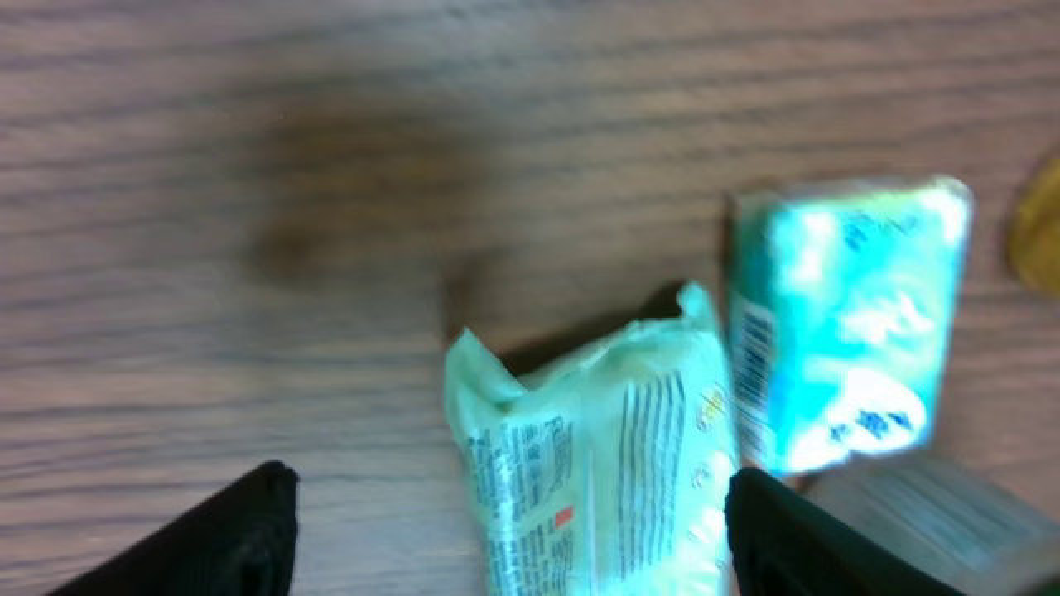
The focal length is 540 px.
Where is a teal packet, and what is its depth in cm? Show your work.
Pixel: (848, 265)
Opposite edges: (731, 326), (949, 326)
Apparent size = 949 - 731 = 218 px
Actual size: about 5.5 cm
Distance = focal length * actual size / apparent size = 540 * 5.5 / 218 = 13.6 cm
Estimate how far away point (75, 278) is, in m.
0.12
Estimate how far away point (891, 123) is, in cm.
14.9
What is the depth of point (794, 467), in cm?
14.7
